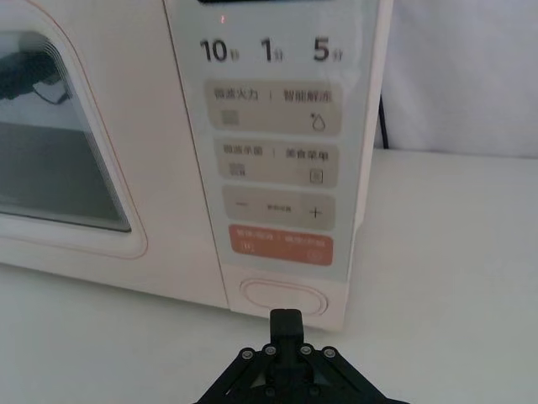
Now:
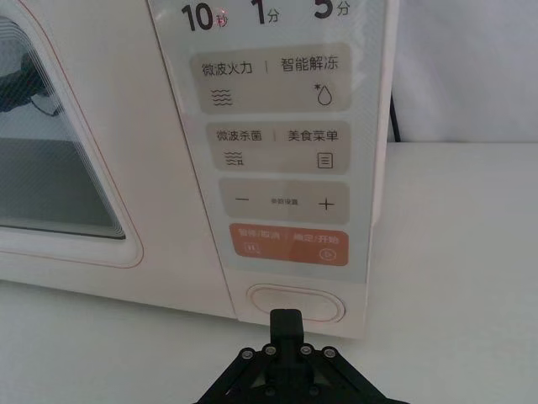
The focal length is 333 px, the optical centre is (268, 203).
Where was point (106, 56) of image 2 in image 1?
[129, 75]
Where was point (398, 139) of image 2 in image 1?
[386, 144]
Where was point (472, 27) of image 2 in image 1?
[459, 47]
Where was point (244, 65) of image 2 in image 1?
[251, 92]
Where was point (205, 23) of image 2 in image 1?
[220, 55]
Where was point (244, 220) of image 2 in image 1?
[242, 222]
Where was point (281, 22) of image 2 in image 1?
[285, 60]
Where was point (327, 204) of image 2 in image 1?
[316, 212]
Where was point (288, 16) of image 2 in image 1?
[292, 57]
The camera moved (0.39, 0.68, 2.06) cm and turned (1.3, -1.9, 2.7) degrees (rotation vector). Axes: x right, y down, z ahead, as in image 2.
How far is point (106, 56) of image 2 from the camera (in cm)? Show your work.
Match in image 1: (129, 75)
Lens distortion: small
Without the rotation = (129, 75) rotated by (-1.3, 1.9, -2.7) degrees = (137, 91)
Disparity in y = 91 − 56 = 35 px
Pixels from centre = 91 − 203 = -112 px
Depth = (focal length × move down − pixels from centre × move ahead) / disparity = (333 × 0.68 − (-112) × 2.06) / 35 = (226.44 − (-230.72)) / 35 = 457.16 / 35 = 13.1 cm
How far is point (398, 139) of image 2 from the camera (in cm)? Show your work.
Match in image 1: (386, 144)
Lens distortion: small
Without the rotation = (386, 144) rotated by (-1.3, 1.9, -2.7) degrees = (395, 145)
Disparity in y = 145 − 139 = 6 px, too small to triangulate
Estimated depth ≈ 42.1 cm
